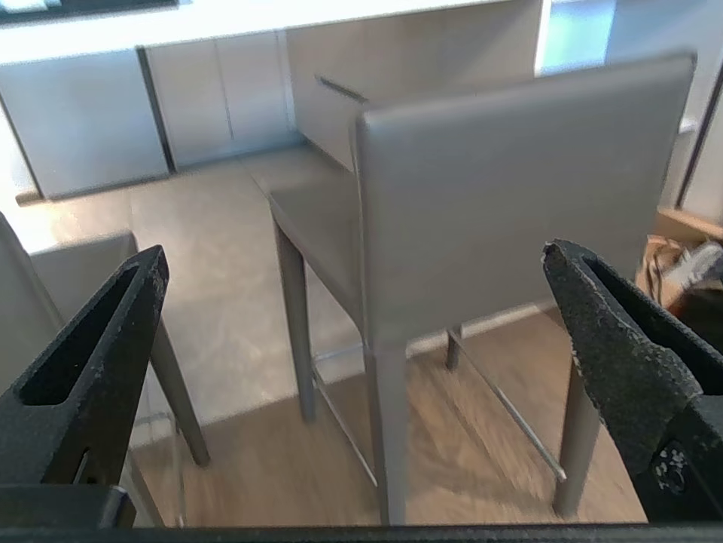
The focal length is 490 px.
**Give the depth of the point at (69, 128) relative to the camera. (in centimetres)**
219.6 cm

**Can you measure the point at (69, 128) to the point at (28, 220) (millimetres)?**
482 mm

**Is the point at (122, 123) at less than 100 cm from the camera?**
no

